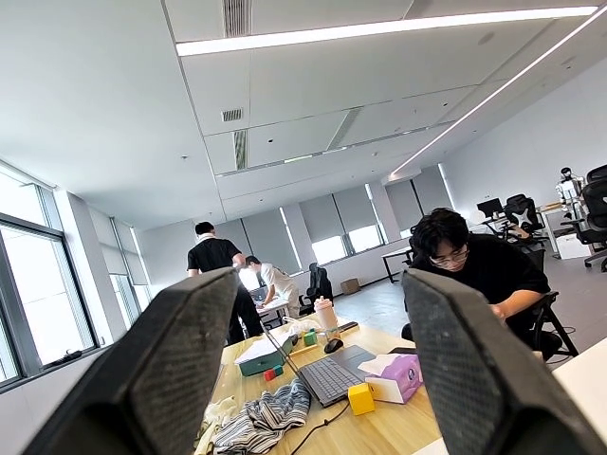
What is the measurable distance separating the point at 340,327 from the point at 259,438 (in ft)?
2.541

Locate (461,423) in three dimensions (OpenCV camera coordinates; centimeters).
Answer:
(3.3, 3.9, 6.5)

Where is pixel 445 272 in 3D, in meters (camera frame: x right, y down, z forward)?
(0.537, 0.090, 1.177)

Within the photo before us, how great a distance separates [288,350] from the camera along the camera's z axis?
1290 mm

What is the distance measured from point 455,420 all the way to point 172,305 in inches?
2.78

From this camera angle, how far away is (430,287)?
0.255ft

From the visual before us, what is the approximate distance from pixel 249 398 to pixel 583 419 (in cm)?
101.2

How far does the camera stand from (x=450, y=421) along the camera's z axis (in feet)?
0.229

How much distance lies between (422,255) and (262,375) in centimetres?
79.7

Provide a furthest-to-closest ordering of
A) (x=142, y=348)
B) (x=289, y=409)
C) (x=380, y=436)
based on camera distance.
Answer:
(x=289, y=409) > (x=380, y=436) > (x=142, y=348)

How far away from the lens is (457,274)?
3.835 ft

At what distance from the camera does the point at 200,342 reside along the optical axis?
0.072 meters

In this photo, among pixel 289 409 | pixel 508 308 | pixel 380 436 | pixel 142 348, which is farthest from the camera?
pixel 508 308

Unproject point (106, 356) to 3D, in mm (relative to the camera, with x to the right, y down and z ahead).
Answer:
(-39, 20, 54)

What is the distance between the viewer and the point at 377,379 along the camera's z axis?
0.685 metres

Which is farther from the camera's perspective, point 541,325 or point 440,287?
point 541,325

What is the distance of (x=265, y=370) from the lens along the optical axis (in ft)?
3.770

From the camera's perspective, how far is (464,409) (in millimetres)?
63

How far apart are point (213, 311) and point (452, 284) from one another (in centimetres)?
6.5

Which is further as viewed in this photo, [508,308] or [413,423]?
[508,308]

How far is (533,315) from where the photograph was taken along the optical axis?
3.584 ft

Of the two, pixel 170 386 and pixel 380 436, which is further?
pixel 380 436

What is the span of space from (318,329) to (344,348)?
398 millimetres
